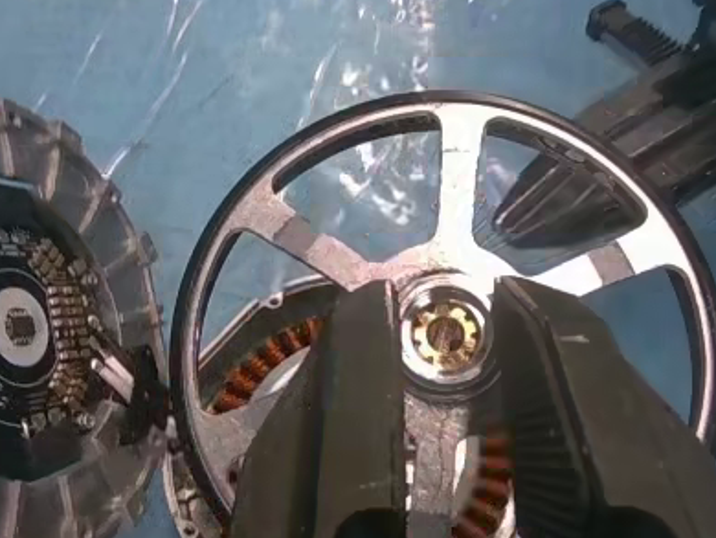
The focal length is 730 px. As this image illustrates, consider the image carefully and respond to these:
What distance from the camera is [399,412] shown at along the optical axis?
0.231 feet

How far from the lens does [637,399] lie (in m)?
0.071

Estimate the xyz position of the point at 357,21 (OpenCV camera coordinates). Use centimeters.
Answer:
(0.0, -10.9, 31.6)

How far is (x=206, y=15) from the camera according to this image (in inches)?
12.32

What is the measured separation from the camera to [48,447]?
140mm

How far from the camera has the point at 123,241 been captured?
17.4 cm

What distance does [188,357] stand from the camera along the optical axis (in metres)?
0.125

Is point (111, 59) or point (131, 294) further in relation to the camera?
point (111, 59)

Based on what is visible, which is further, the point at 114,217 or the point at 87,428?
the point at 114,217

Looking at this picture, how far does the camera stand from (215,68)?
294 mm

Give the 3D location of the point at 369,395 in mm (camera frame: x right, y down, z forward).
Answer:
(1, 13, 72)

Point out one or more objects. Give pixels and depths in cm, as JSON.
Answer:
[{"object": "spoked rotor", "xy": [467, 191], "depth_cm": 10.9}]

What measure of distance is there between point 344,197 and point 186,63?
9.5cm

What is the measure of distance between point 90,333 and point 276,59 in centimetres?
17.3

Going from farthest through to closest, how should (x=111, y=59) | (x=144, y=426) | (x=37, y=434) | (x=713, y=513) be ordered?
(x=111, y=59) → (x=144, y=426) → (x=37, y=434) → (x=713, y=513)

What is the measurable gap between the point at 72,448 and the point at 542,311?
10.3 cm

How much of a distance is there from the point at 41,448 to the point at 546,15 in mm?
280

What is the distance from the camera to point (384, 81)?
0.295 meters
